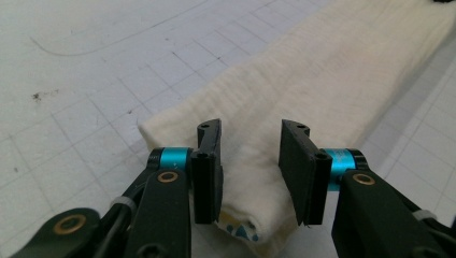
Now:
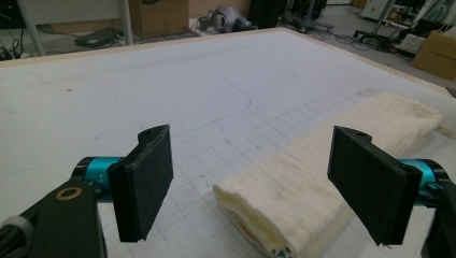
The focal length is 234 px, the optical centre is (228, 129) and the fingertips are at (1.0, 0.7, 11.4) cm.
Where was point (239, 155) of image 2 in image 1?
[190, 73]
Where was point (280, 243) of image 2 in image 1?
[235, 218]
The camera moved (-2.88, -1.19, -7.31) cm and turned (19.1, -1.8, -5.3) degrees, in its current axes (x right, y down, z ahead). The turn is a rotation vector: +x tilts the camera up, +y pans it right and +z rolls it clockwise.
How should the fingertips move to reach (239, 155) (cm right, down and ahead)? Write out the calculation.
In image 1: (190, 73)
Lens distortion: small
Corrected for the turn = (190, 73) rotated by (-19.1, 1.8, 5.3) degrees = (200, 149)
Shift in x = 200 - 239 = -39 px
Pixels from centre = 200 - 228 = -28 px
Depth = (focal length · move right - pixels from centre · move ahead) / shift = (234 · (-2.88) - (-28) · (-7.31)) / (-39) = (-673.92 - 204.68) / (-39) = -878.6 / (-39) = 22.5 cm
Right of the camera = (x - centre x) · depth / focal length = (239 - 228) · 22.5 / 234 = 1.1 cm
Down from the camera = (y - centre y) · depth / focal length = (155 - 129) · 22.5 / 234 = 2.5 cm
Offset = (right, down, depth) - fingertips = (1.1, 2.5, 22.5) - (1.0, 0.7, 11.4) = (0.1, 1.8, 11.1) cm
Between the fingers? no
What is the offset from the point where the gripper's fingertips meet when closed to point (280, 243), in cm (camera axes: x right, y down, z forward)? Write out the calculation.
In image 1: (235, 218)
Lens distortion: small
Corrected for the turn = (235, 218) rotated by (-19.1, 1.8, 5.3) degrees = (231, 326)
Shift in y = 326 - 243 = 83 px
Pixels from centre = 326 - 129 = 197 px
Depth = (focal length · move down - pixels from centre · move ahead) / shift = (234 · (-1.19) - 197 · (-7.31)) / 83 = (-278.46 - (-1440.07)) / 83 = 1161.61 / 83 = 14.0 cm
Right of the camera = (x - centre x) · depth / focal length = (280 - 228) · 14.0 / 234 = 3.1 cm
Down from the camera = (y - centre y) · depth / focal length = (243 - 129) · 14.0 / 234 = 6.8 cm
Offset = (right, down, depth) - fingertips = (3.1, 6.8, 14.0) - (1.0, 0.7, 11.4) = (2.1, 6.1, 2.6) cm
Between the fingers? no
